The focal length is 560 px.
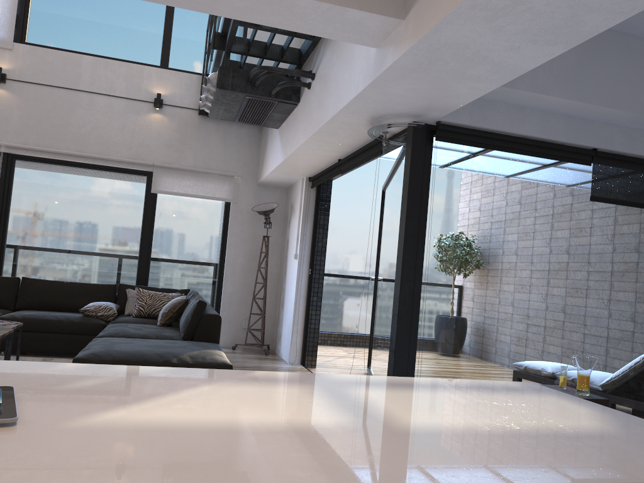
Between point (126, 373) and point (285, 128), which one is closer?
point (126, 373)

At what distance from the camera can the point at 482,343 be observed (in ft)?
12.5

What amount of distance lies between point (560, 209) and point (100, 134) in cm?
510

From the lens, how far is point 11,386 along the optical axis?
1.06 m

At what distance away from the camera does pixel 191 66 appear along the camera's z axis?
6.89m

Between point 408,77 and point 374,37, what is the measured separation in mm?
266

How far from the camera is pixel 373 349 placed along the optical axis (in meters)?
5.66

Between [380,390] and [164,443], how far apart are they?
0.68 m

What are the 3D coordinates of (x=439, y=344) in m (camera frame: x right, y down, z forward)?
(0.79, 0.63, 3.74)

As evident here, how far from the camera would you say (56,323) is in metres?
5.24

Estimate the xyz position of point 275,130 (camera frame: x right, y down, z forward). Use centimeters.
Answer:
(-49, -128, 596)

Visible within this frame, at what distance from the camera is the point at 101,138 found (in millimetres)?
6528

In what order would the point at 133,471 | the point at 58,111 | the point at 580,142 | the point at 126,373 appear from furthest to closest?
the point at 58,111 > the point at 580,142 > the point at 126,373 > the point at 133,471

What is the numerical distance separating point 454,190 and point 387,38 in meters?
1.29

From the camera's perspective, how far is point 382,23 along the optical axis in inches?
106

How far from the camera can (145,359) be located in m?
3.58

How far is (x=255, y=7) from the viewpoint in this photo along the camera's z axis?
2651mm

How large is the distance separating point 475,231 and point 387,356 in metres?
1.19

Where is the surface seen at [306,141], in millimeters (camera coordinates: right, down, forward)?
(-124, -877, 4491)

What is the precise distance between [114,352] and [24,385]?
2621 mm

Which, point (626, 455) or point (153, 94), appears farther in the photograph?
point (153, 94)

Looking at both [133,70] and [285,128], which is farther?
[133,70]

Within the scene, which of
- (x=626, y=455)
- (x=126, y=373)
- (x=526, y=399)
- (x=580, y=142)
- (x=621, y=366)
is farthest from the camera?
(x=621, y=366)
